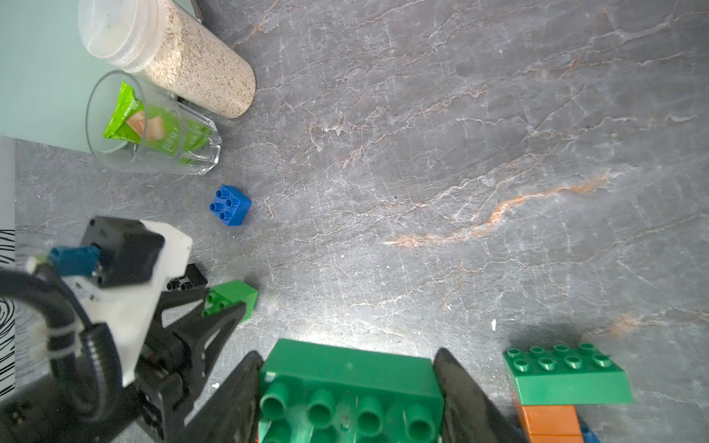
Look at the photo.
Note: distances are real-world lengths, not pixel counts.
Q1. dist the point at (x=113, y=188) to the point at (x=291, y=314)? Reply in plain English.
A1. Straight-line distance, the point at (x=113, y=188) to the point at (x=291, y=314): 32.5 centimetres.

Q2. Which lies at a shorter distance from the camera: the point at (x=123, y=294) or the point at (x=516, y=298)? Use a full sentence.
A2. Between the point at (x=123, y=294) and the point at (x=516, y=298), the one closer to the camera is the point at (x=123, y=294).

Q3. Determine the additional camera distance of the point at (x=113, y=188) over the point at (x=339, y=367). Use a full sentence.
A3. The range offset of the point at (x=113, y=188) beyond the point at (x=339, y=367) is 27.2 centimetres.

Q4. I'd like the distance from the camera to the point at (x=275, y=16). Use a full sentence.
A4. The image puts the point at (x=275, y=16) at a depth of 27.0 centimetres.

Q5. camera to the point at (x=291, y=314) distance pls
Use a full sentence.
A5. The point at (x=291, y=314) lies at roughly 27.3 centimetres from the camera.

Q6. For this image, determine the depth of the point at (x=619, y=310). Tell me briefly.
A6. The point at (x=619, y=310) is at a depth of 18.5 centimetres.

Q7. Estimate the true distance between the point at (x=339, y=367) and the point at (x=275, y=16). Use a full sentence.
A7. The point at (x=339, y=367) and the point at (x=275, y=16) are 32.3 centimetres apart.

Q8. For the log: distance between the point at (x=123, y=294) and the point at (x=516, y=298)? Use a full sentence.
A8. The distance from the point at (x=123, y=294) to the point at (x=516, y=298) is 28.1 centimetres.

